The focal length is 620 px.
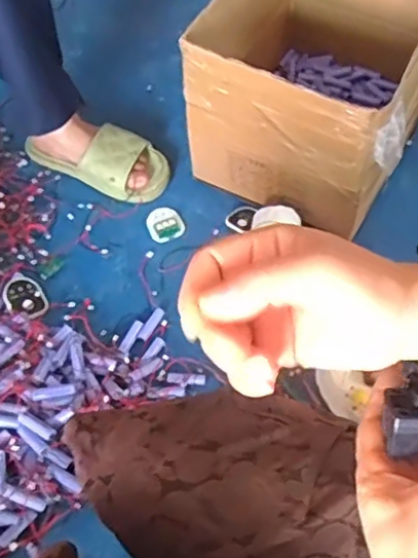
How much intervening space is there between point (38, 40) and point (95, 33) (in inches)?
17.18

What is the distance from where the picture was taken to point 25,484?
2.375ft

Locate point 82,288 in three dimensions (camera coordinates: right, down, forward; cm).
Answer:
(-17.4, 1.5, 90.1)

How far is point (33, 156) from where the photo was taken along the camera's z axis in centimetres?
103.6

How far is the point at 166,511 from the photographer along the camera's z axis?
42.5cm

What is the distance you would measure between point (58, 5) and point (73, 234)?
534 mm

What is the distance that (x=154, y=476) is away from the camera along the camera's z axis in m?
0.425

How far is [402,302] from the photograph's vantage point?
277 millimetres

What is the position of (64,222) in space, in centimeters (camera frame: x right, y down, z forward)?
(-21.4, -8.4, 97.2)

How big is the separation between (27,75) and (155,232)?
0.278m

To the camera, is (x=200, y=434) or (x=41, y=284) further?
(x=41, y=284)

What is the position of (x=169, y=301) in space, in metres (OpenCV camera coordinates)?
(-0.051, 0.033, 0.882)

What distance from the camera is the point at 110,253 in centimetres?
93.9

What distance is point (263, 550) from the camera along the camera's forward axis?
0.390m

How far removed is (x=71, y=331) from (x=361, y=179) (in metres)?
0.432

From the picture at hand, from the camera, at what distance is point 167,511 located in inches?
16.68

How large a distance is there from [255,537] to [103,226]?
64.4 cm

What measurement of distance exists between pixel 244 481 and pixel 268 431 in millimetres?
45

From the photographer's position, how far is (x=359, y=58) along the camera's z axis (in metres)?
1.074
